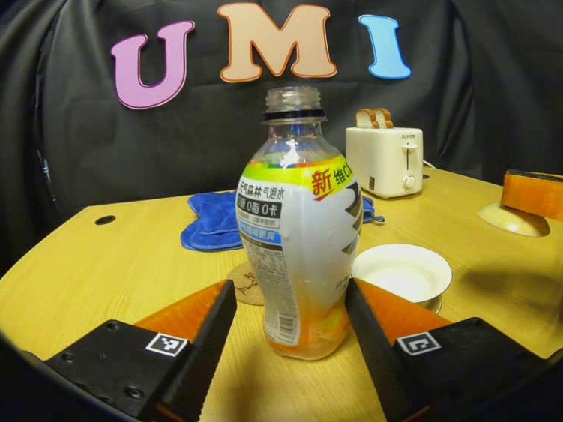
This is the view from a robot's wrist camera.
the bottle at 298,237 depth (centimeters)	9.3
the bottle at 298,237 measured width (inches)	2.3
